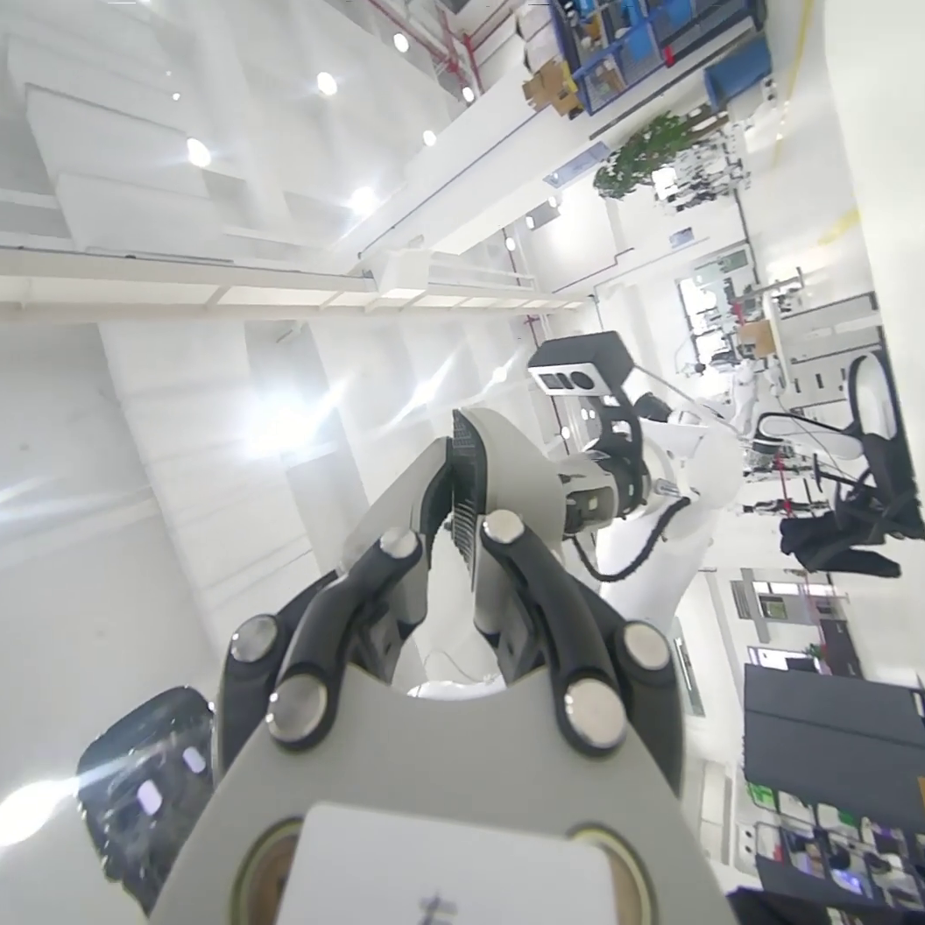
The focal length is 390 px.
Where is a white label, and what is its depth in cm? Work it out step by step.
Pixel: (363, 865)
Endpoints: (293, 864), (608, 864)
Size in the image = 608 − 293 = 315 px
Actual size ≈ 3.7 cm
Depth = focal length × actual size ÷ size in the image = 390 × 3.7 ÷ 315 = 4.6 cm
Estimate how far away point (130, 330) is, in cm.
349.4
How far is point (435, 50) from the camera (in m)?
5.508
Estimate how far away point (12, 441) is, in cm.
288.5
